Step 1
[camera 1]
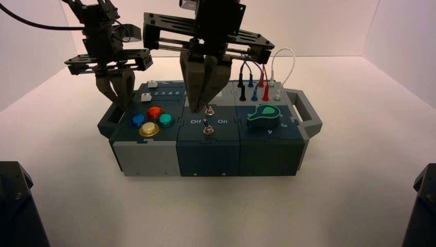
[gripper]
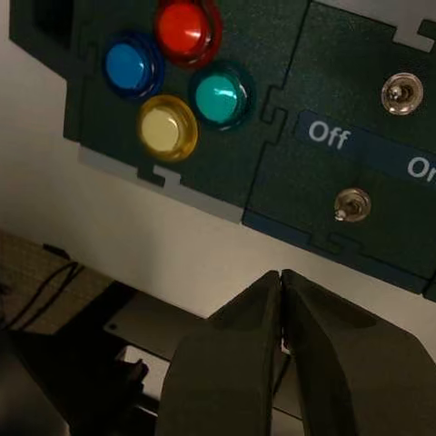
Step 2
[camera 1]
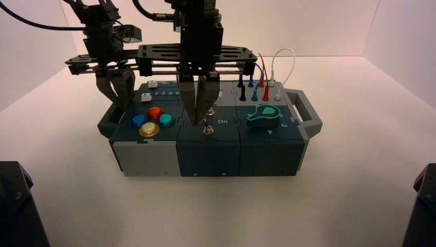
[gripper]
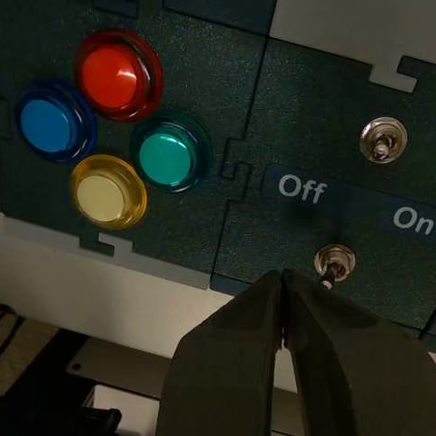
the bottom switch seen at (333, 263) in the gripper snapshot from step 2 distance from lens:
16 centimetres
